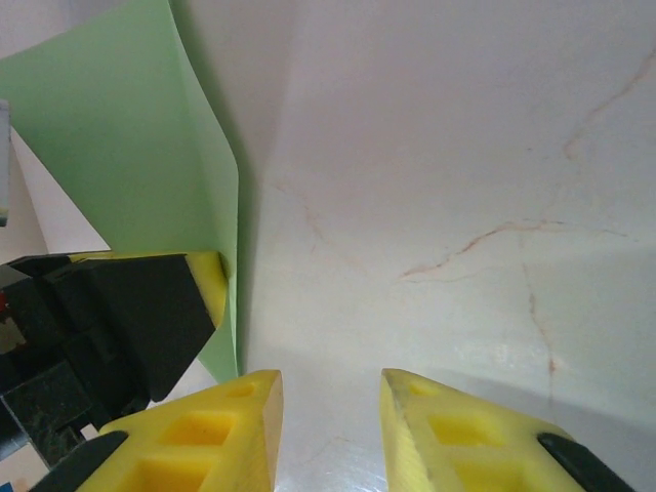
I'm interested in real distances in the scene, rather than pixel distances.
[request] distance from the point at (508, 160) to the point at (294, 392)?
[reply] around 5.5in
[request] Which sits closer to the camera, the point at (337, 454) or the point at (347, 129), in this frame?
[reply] the point at (347, 129)
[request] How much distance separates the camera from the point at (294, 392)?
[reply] around 7.3in
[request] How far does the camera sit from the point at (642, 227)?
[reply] around 3.0in
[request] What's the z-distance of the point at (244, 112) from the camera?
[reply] around 6.2in
